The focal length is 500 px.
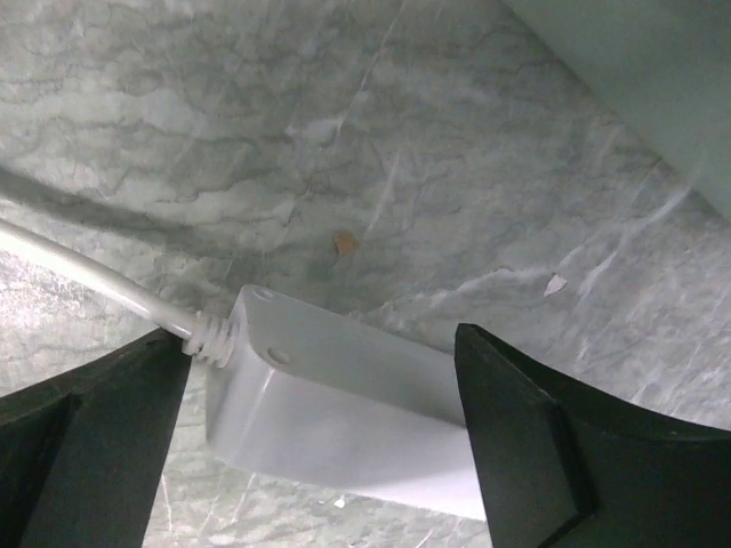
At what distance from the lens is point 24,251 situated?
121mm

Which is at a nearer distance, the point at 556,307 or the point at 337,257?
the point at 337,257

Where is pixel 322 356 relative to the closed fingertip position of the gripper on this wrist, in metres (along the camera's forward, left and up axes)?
(-0.021, -0.002, -0.003)

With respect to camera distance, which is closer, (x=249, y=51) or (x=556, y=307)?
(x=249, y=51)

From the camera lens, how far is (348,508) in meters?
0.21

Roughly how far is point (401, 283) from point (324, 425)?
6.6cm

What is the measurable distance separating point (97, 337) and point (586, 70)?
0.17m

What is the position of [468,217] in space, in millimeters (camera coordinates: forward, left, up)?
(171, -35, 19)

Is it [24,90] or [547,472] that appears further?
[24,90]

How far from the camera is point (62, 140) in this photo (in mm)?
127

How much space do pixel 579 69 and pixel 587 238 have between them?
65 mm

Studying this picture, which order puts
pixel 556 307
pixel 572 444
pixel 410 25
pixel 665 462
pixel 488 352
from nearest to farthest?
1. pixel 665 462
2. pixel 572 444
3. pixel 488 352
4. pixel 410 25
5. pixel 556 307

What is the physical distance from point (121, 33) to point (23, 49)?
0.02 metres

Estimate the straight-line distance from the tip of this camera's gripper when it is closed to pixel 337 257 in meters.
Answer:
0.03

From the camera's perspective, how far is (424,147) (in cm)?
15.7

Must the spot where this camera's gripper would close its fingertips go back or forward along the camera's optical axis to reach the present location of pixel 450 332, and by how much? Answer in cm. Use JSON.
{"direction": "forward", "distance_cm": 3.9}

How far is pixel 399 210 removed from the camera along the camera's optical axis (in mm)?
163

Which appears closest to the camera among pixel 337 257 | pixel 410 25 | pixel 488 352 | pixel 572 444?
pixel 572 444

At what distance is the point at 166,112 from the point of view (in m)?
0.13

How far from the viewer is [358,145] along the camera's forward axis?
5.94 inches

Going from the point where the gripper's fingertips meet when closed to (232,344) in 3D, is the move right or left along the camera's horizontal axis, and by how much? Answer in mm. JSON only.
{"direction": "left", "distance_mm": 21}

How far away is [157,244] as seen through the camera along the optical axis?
0.14 metres

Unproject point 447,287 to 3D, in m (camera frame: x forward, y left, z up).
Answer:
(0.179, -0.029, -0.005)

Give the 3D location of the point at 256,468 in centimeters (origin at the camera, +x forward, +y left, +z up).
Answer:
(12.2, 2.7, -4.8)

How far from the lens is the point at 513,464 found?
10.1 cm

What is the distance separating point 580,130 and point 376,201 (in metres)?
0.07

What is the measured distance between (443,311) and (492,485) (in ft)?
0.25
